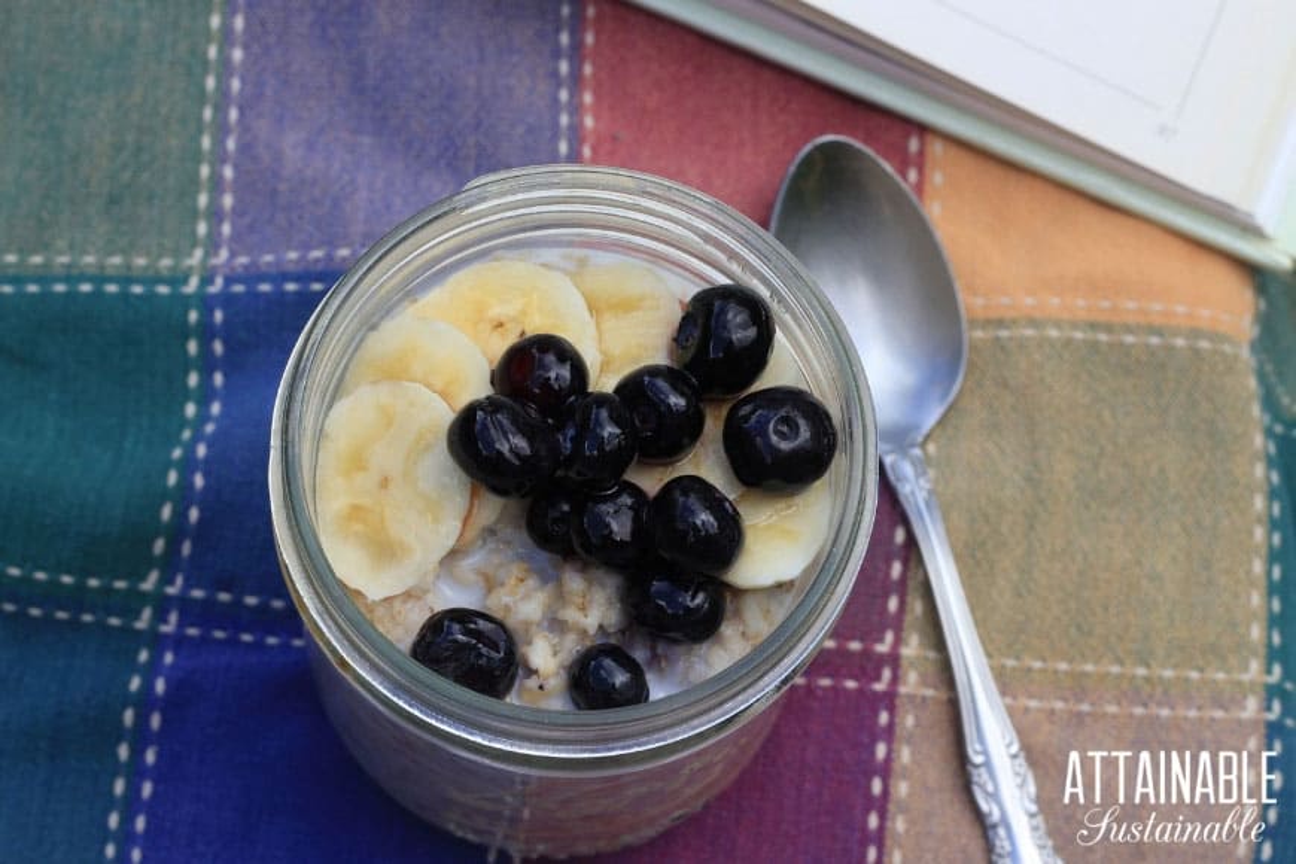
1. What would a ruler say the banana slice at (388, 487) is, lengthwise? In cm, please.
3.2 cm
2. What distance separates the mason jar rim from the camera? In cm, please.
27.3 cm
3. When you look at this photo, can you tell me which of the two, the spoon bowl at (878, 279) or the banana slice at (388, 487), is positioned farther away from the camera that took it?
the spoon bowl
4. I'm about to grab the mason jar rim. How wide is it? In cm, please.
8.5 cm
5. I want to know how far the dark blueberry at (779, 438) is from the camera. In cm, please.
28.7 cm
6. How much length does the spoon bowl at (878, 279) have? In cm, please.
5.6 cm
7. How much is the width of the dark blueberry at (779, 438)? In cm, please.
1.6 cm
